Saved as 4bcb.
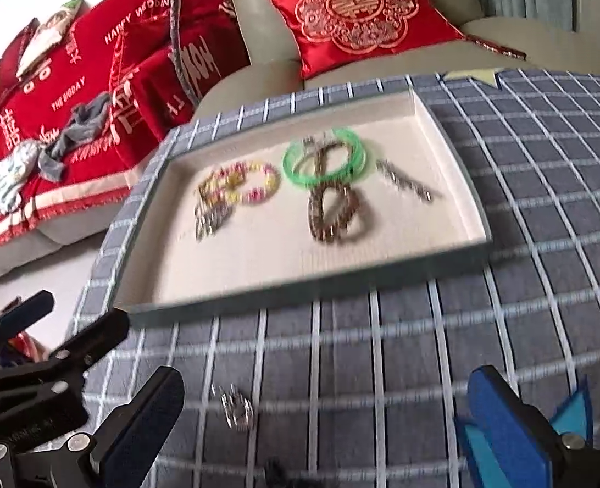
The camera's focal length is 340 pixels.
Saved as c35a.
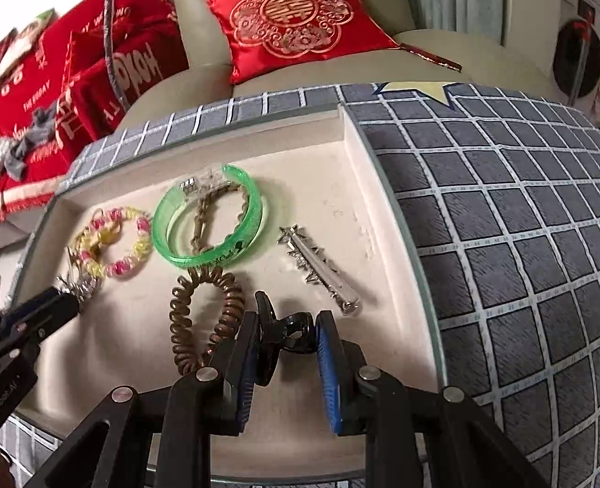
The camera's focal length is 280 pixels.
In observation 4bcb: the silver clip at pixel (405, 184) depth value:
10.4 inches.
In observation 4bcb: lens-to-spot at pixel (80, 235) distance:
49.9 inches.
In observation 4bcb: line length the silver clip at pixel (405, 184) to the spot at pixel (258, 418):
8.1 inches.
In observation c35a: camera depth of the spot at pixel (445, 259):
5.6 inches.
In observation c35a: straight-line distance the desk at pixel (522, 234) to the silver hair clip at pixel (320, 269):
5.4 inches.
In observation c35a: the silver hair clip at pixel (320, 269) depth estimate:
5.7 inches.
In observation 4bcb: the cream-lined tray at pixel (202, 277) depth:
10.9 inches.
